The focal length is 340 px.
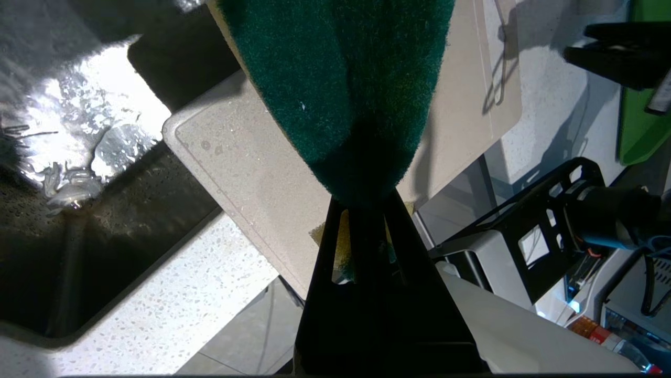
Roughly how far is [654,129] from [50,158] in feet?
3.482

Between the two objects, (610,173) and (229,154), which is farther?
(610,173)

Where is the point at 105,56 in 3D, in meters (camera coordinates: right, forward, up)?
(-0.271, 0.398, 0.164)

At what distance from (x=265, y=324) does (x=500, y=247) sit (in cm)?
130.2

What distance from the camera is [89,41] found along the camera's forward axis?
15.27 inches

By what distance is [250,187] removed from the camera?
0.982 feet

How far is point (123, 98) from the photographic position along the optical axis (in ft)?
1.370

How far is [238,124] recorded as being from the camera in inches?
10.84

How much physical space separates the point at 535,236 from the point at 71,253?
60.9 centimetres

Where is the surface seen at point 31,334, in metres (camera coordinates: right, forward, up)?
(-0.238, 0.266, -0.109)

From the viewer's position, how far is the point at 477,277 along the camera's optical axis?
46.9 cm

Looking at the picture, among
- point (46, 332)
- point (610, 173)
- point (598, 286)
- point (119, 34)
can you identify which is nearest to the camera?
point (46, 332)

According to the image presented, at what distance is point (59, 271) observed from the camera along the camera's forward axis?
345 millimetres

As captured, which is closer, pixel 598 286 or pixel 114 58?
pixel 114 58

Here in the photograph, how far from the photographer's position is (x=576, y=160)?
53.7cm

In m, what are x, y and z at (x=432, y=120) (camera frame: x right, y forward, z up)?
(0.106, 0.374, 0.082)

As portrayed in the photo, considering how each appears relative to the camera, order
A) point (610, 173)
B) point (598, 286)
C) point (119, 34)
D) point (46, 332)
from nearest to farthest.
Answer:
1. point (46, 332)
2. point (119, 34)
3. point (610, 173)
4. point (598, 286)

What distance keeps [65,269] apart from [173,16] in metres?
0.314

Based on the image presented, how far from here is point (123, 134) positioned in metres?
0.429

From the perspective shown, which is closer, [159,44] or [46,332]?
[46,332]

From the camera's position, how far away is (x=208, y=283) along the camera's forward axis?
0.315 m

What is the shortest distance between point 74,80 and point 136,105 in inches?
2.59

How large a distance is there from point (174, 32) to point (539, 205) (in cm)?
56.2
